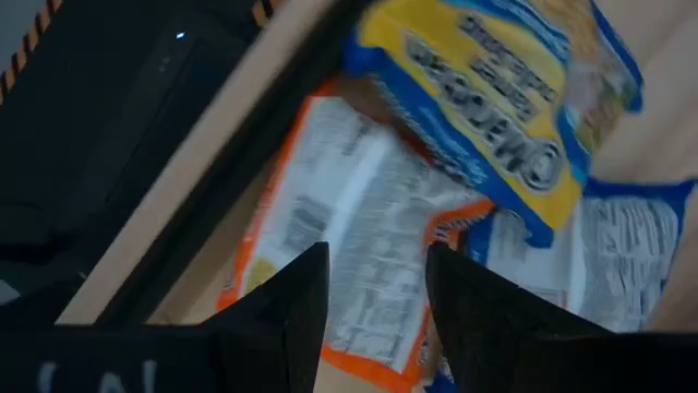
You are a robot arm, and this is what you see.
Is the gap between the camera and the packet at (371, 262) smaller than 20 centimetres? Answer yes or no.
yes

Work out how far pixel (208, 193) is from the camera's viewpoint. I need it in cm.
17.9 centimetres

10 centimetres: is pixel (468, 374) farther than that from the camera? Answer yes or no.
no

